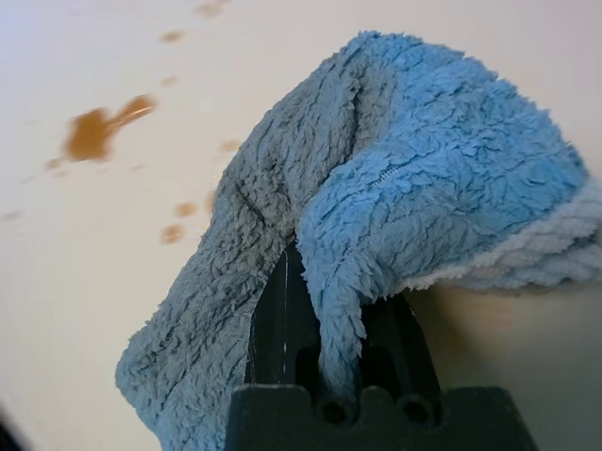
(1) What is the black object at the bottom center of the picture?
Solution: A robot gripper
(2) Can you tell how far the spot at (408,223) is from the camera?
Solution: ~3.3 inches
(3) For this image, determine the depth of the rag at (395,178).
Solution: ~3.4 inches
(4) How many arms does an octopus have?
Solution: An octopus has eight arms.
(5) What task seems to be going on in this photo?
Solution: Wiping up a spill
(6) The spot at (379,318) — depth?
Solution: ~3.2 inches
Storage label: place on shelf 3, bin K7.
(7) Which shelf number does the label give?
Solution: The label gives shelf 3.
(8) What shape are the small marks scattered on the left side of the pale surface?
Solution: They are irregular, mostly rounded blobs.
